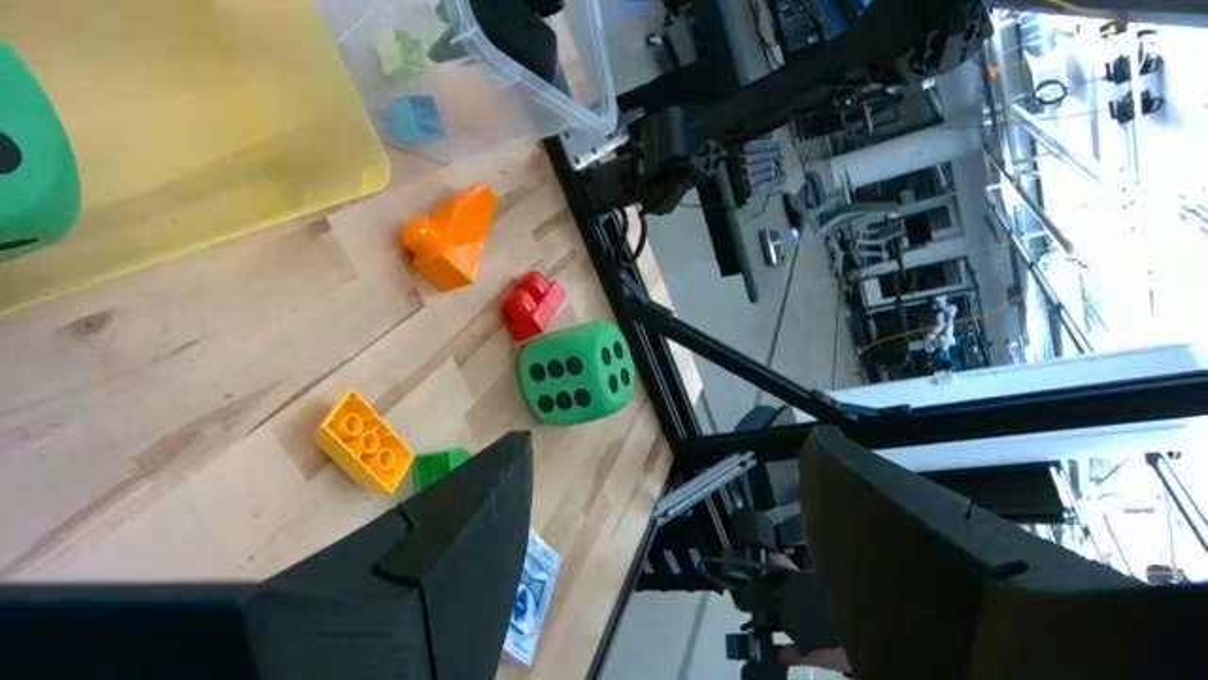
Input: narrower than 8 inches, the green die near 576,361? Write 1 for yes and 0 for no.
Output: 1
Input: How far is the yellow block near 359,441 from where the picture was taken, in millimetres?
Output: 367 millimetres.
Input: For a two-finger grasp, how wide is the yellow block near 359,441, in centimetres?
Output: 3.8 centimetres.
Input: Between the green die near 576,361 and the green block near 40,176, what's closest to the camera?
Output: The green block.
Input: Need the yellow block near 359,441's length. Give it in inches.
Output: 2.4 inches.
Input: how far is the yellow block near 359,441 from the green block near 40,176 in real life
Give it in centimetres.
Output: 20.2 centimetres.
